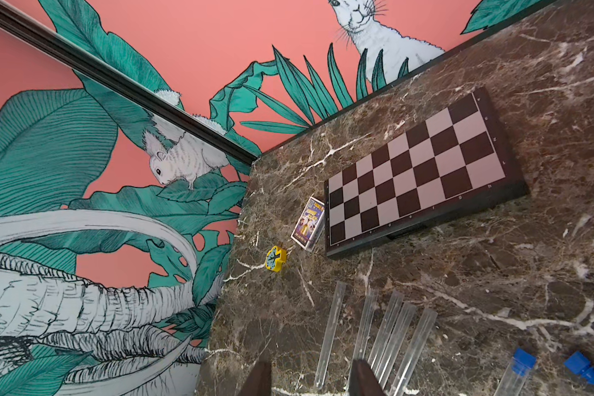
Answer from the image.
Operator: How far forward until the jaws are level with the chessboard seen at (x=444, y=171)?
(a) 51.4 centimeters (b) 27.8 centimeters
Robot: b
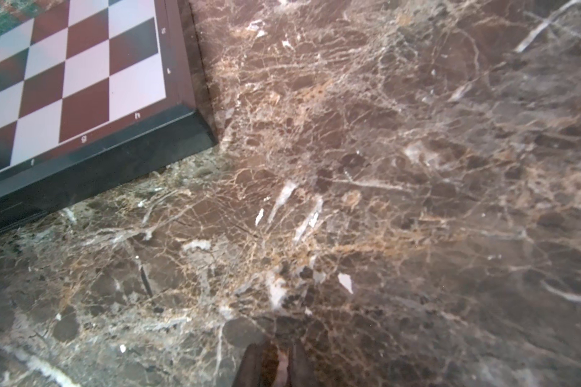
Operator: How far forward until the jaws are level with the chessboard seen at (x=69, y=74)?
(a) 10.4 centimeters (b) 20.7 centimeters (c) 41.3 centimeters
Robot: a
